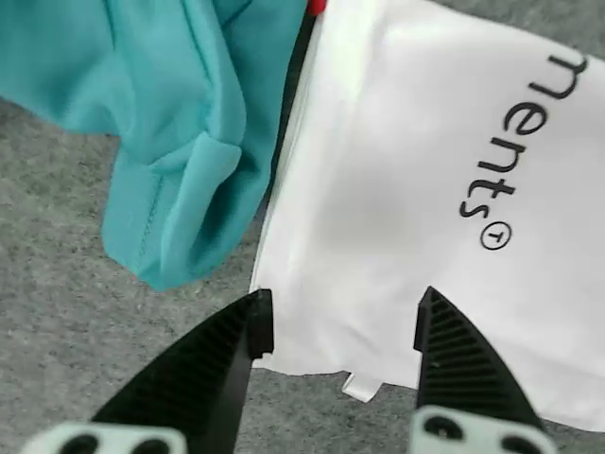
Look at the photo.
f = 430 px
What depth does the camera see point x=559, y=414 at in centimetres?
19.9 cm.
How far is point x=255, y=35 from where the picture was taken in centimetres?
11.4 cm.
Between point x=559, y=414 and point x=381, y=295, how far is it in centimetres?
11.0 cm.
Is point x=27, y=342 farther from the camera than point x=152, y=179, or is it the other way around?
Point x=27, y=342.
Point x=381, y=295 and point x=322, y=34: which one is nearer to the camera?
Point x=322, y=34.
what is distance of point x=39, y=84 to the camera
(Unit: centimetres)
10.8 cm.
